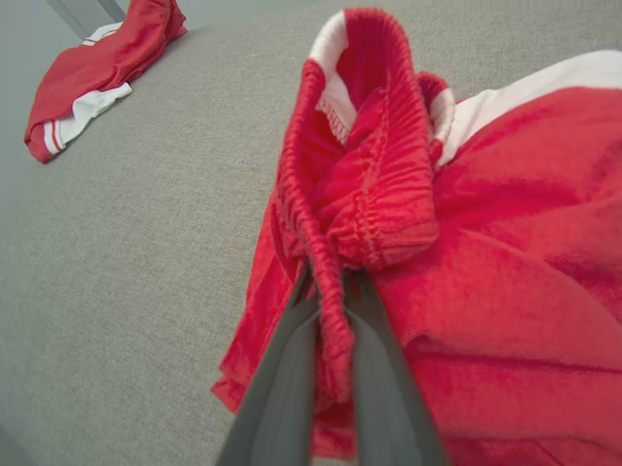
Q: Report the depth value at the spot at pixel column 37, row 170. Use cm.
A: Around 35.1cm.
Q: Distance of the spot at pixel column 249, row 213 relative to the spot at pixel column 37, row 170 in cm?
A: Straight line: 32.1cm.
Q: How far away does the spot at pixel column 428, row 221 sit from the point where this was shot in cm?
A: Depth: 8.8cm.
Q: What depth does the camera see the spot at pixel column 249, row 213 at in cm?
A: 18.3cm from the camera.
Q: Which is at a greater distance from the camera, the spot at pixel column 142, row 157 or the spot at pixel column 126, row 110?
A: That's the spot at pixel column 126, row 110.
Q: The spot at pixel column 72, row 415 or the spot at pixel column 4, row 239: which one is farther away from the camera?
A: Probably the spot at pixel column 4, row 239.
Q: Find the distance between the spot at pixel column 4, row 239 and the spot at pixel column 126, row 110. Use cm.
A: Straight line: 17.0cm.
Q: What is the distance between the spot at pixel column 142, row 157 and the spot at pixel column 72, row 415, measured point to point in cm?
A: approx 18.4cm
